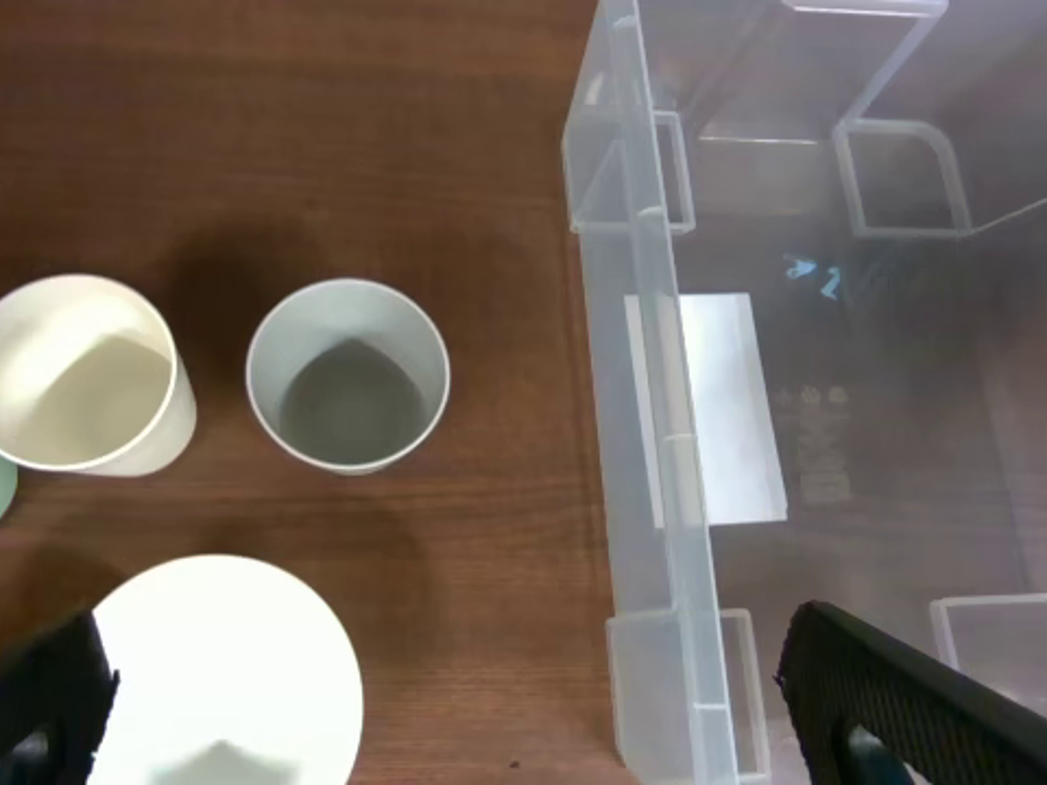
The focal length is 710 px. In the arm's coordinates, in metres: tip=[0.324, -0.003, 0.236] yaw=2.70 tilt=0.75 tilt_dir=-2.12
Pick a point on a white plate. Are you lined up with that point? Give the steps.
White plate: at (225, 642)
Where the gripper would land if lowered straight down: (399, 617)
Offset right in the image: about -0.077 m
Offset up in the image: about -0.011 m
Image right, in the arm's axes = (cos(yaw), sin(yaw)) = (cos(2.70), sin(2.70)) = (-0.904, 0.427)
Image up, in the arm's axes = (-sin(yaw), cos(yaw)) = (-0.427, -0.904)
Move = offset right * image right + offset up * image up = -0.077 * (-0.904, 0.427) + (-0.011) * (-0.427, -0.904) = (0.074, -0.023) m
Target = tip + move = (0.324, -0.003) + (0.074, -0.023) = (0.398, -0.026) m
Distance to move = sqrt(0.074^2 + (-0.023)^2) = 0.077 m
Lined up (within 0.02 m)? 0.077 >= 0.02, so no
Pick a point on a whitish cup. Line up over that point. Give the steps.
Whitish cup: at (347, 352)
Where the gripper would land if lowered straight down: (399, 617)
Offset right in the image: about -0.029 m
Offset up in the image: about 0.123 m
Image right, in the arm's axes = (cos(yaw), sin(yaw)) = (cos(2.70), sin(2.70)) = (-0.904, 0.427)
Image up, in the arm's axes = (-sin(yaw), cos(yaw)) = (-0.427, -0.904)
Move = offset right * image right + offset up * image up = -0.029 * (-0.904, 0.427) + 0.123 * (-0.427, -0.904) = (-0.026, -0.124) m
Target = tip + move = (0.324, -0.003) + (-0.026, -0.124) = (0.298, -0.127) m
Distance to move = sqrt((-0.026)^2 + (-0.124)^2) = 0.127 m
Lined up before the move (within 0.02 m)? 0.127 >= 0.02, so no
